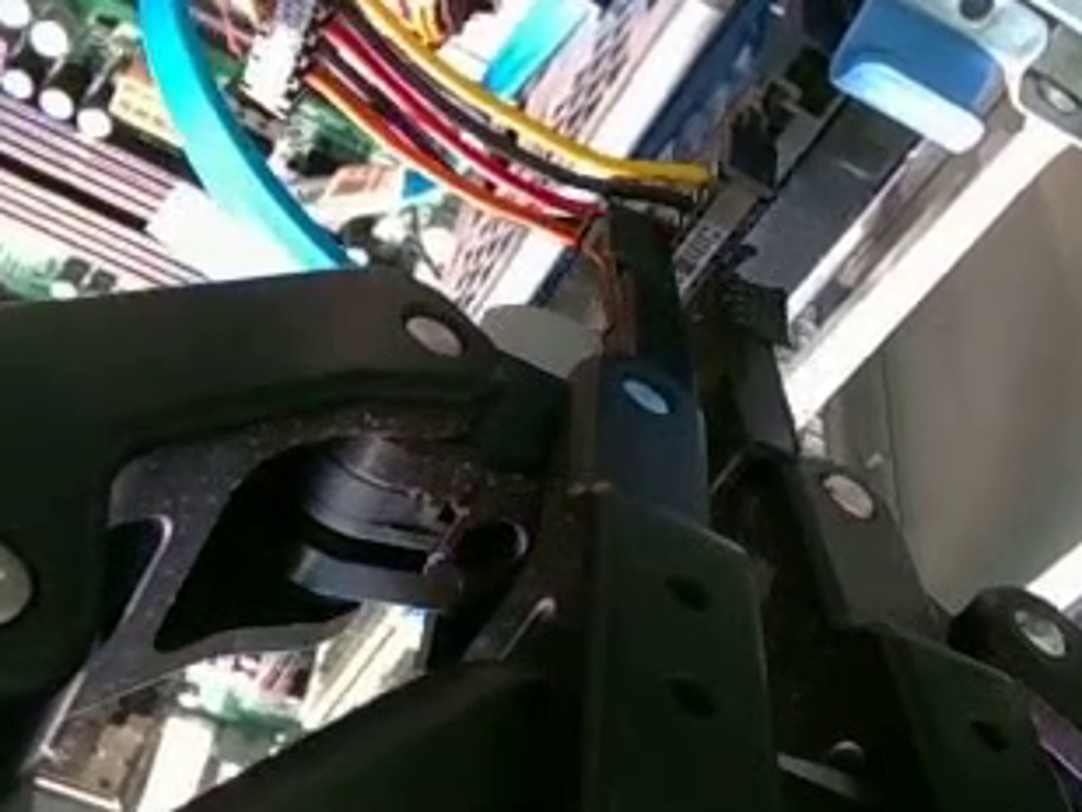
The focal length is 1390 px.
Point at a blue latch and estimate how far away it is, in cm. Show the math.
Position in the image: (905, 64)
Endpoints: (844, 31), (989, 109)
Size in the image = sqrt((989 - 844)**2 + (109 - 31)**2) = 165 px
Physical size ~ 1.7 cm
Distance from the camera = focal length * physical size / size in the image = 1390 * 1.7 / 165 = 14.3 cm
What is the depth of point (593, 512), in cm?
9.7
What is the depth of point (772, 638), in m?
0.115
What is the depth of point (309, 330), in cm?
10.4
